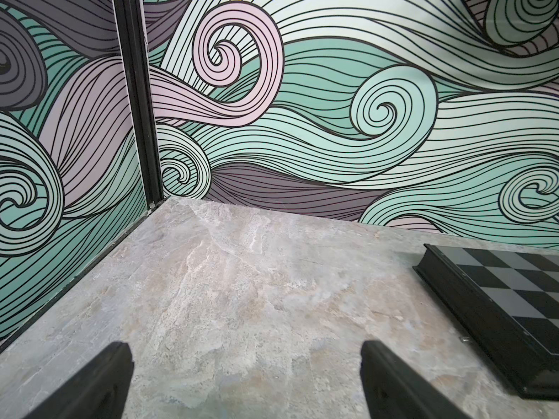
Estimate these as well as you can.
Along the approach vector, what's the offset from the TCP to the folded chessboard at pixel (517, 295)? 13.8 cm
Give the horizontal offset in the image from the fingertips to the folded chessboard at pixel (517, 295). right 30.4 cm
